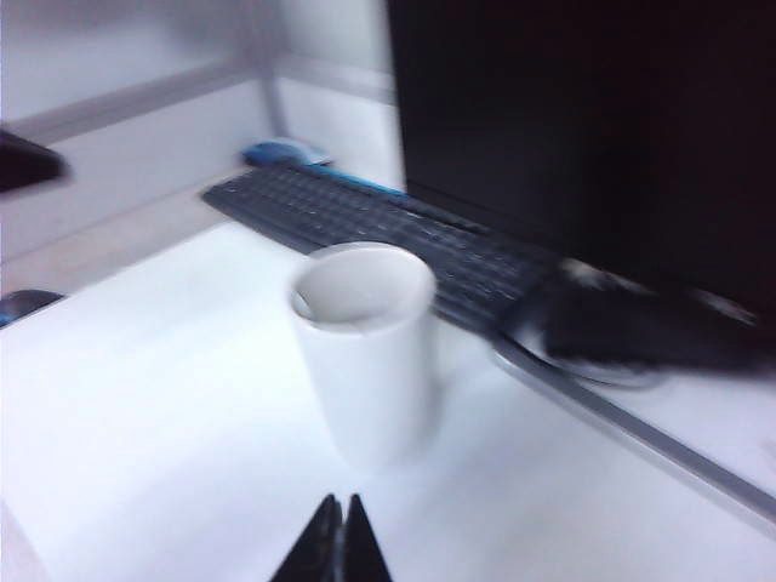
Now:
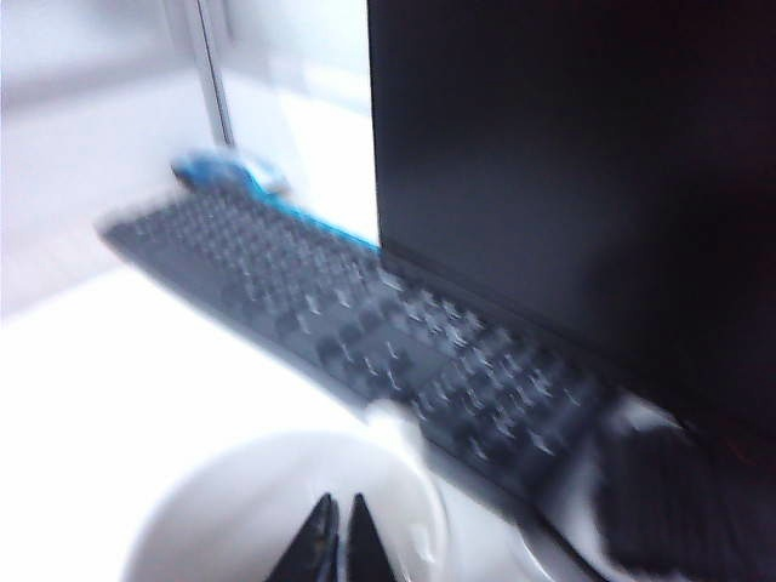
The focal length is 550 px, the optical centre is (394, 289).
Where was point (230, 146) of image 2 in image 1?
[286, 136]
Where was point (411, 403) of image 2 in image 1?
hidden
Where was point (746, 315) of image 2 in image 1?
[594, 181]
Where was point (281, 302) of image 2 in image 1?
[338, 230]
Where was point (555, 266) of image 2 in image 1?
[505, 172]
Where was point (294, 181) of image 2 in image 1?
[338, 157]
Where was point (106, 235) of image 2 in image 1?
[204, 195]
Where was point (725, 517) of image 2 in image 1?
[614, 320]
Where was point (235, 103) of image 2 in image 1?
[289, 100]
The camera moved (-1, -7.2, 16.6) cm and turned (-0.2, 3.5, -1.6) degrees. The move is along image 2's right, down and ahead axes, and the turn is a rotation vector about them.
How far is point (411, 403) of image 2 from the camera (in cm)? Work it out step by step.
In image 1: hidden, so can't triangulate
Depth ≈ 30.2 cm
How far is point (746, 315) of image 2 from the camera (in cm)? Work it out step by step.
In image 1: (594, 181)
Lens distortion: small
Corrected for the turn = (594, 181) rotated by (0.2, -3.5, 1.6) degrees = (560, 186)
Parallax in x = 560 − 746 = -186 px
Pixels from centre = 560 − 394 = 166 px
Depth = (focal length × move right − pixels from centre × move ahead) / parallax = (550 × (-1) − 166 × 16.6) / (-186) = (-550 − 2755.6) / (-186) = -3305.6 / (-186) = 17.8 cm
